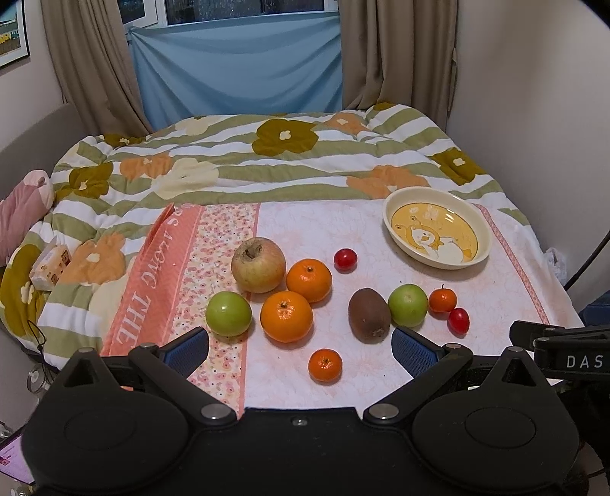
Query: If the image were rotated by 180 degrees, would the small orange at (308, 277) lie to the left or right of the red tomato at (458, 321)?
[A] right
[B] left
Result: A
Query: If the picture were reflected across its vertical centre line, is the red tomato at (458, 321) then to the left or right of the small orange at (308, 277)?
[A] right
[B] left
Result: B
